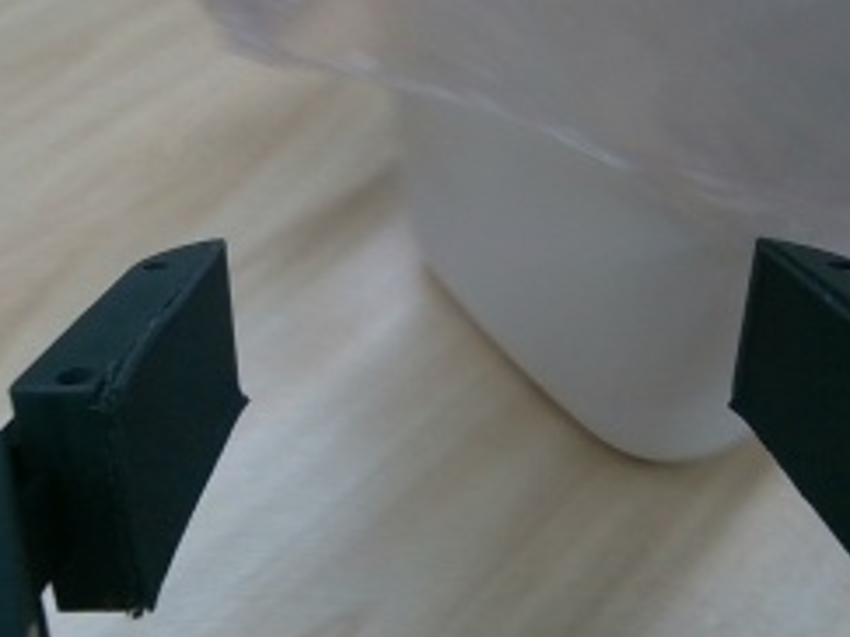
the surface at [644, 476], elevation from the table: 0.0 cm.
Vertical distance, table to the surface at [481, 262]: 1.6 cm.
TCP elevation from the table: 7.2 cm.
